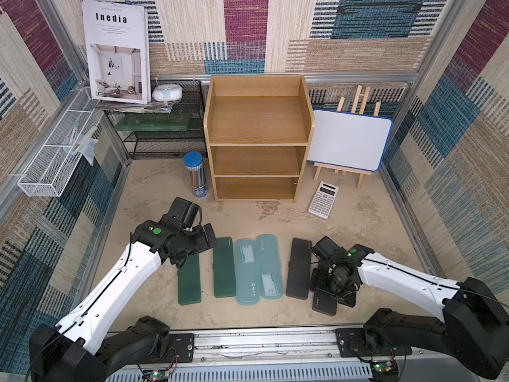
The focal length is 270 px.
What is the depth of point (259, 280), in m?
0.859
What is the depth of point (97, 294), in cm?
43.8
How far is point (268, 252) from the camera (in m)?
0.924
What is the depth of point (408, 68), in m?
0.958
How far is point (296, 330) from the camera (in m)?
0.789
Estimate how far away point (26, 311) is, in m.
0.696
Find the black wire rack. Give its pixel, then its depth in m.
(182, 131), 0.959 m
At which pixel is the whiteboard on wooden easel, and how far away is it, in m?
(355, 141), 1.011 m
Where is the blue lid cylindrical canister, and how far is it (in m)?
(193, 160), 0.938 m
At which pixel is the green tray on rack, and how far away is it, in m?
(130, 122), 1.008 m
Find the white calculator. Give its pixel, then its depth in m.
(322, 203), 1.042 m
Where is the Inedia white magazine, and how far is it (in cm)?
(119, 49), 79.3 cm
